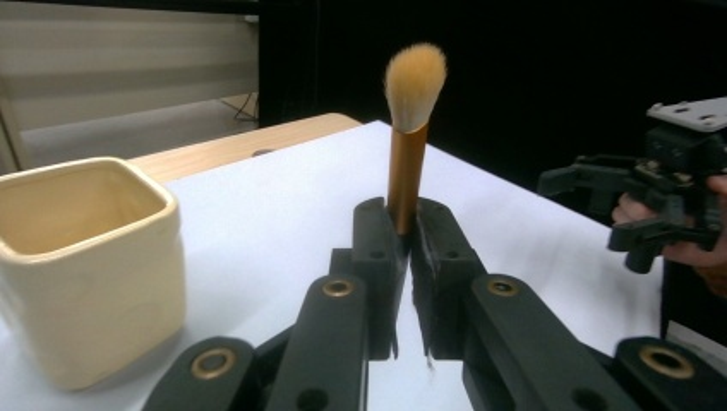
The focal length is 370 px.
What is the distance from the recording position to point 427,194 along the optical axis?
51.7cm

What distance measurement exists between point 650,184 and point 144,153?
70.36 inches

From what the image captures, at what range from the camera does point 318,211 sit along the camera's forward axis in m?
0.432

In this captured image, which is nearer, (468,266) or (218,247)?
(468,266)

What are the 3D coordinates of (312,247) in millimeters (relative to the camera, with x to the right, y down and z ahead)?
(-52, 42, 377)

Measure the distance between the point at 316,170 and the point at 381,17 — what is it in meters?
0.981

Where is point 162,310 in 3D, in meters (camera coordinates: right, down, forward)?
(-0.130, 0.068, 0.238)

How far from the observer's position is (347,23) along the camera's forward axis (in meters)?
1.363

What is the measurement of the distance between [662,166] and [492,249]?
18.1 centimetres

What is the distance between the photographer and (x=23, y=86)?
113.2cm

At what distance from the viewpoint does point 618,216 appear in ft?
1.177

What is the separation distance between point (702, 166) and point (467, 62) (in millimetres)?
928

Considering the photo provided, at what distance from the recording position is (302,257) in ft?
1.187

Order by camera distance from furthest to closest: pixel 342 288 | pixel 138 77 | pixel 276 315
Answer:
1. pixel 138 77
2. pixel 276 315
3. pixel 342 288

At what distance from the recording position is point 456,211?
495mm

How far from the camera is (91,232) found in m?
0.252

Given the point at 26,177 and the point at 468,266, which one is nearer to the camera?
the point at 468,266
